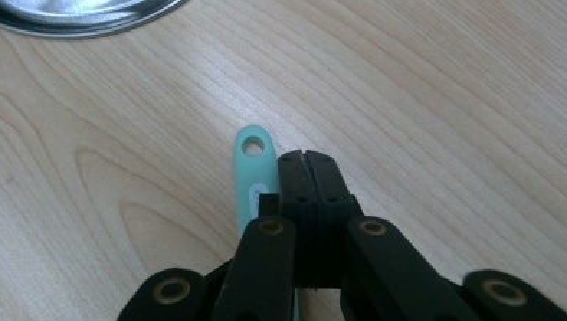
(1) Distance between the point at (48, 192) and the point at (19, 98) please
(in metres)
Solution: 0.041
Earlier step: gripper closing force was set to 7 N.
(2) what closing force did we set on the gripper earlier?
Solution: It was set to 7 N.
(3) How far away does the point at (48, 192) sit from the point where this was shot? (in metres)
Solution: 0.114
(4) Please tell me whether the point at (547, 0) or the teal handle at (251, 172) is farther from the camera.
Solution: point at (547, 0)
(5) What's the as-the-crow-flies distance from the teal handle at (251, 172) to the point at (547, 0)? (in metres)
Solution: 0.147
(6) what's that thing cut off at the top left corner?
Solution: shiny round metal object, only the rim area visible
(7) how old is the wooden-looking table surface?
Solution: Can't tell its age from a photo.
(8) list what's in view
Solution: black gripper, teal handle with a hole, shiny metal rim, wood-grain surface
